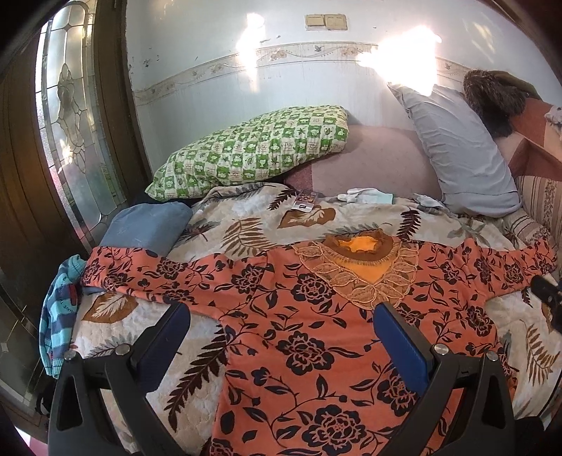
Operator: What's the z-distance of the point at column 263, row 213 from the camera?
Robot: 59.5 centimeters
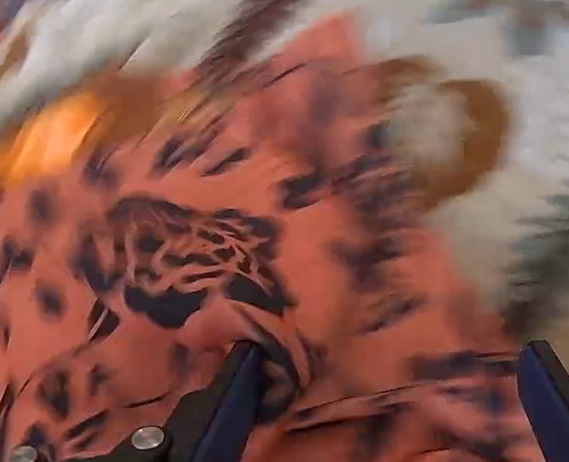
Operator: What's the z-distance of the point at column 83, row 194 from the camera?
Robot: 22.1 centimeters
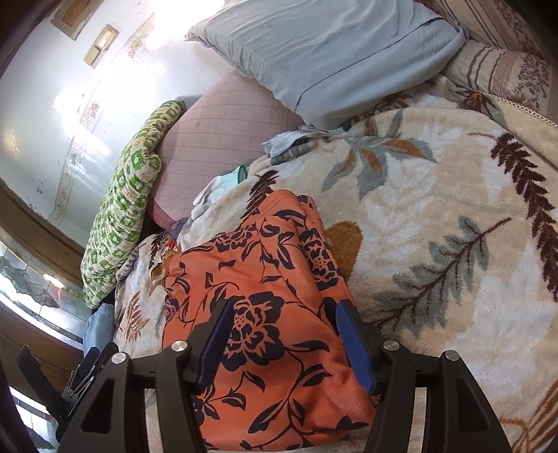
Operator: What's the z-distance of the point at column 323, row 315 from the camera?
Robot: 14.5 centimeters
